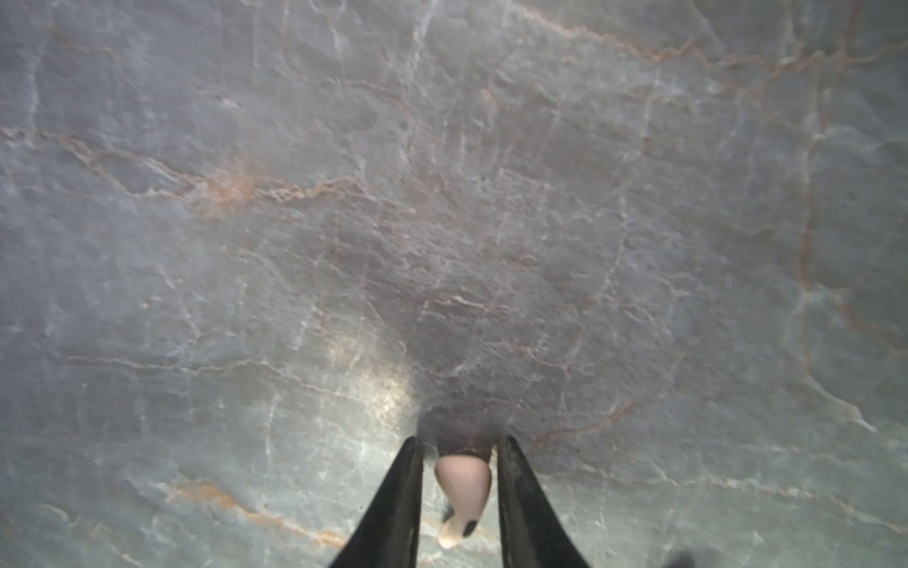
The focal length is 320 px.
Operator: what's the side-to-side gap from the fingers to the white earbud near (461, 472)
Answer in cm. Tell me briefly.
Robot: From here, 0.1 centimetres right.
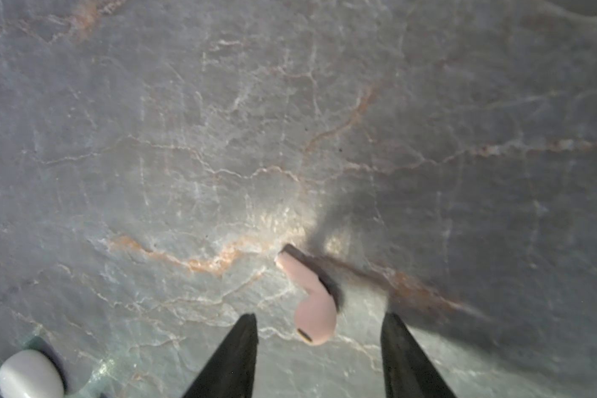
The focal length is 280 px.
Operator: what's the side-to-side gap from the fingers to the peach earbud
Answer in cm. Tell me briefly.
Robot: From here, 0.1 centimetres left.
